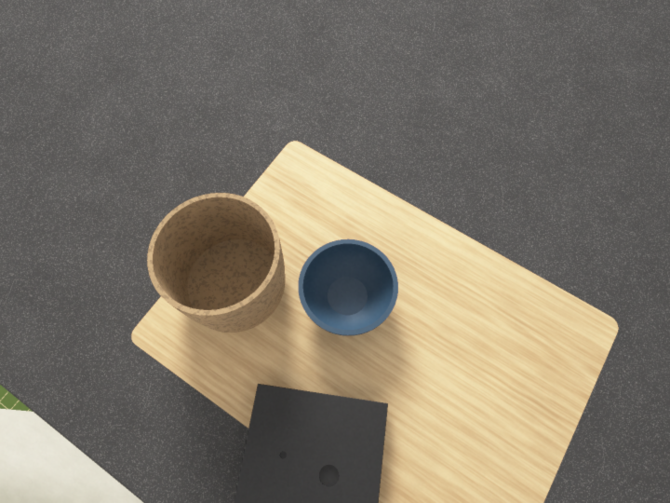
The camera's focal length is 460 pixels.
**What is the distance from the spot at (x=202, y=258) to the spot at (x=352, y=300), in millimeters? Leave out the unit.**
163

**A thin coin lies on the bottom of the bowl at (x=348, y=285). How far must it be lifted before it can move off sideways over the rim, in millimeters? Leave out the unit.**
35

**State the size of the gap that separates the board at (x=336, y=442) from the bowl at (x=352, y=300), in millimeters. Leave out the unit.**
53

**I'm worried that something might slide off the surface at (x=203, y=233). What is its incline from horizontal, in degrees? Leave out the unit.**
86

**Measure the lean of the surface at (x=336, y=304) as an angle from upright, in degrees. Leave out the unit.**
89

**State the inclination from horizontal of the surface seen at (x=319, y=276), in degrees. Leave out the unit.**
48

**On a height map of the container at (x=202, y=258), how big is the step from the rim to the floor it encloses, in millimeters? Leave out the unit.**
85

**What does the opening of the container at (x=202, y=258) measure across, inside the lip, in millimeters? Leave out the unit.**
104

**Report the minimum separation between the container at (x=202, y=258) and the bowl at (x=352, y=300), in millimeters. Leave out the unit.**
14

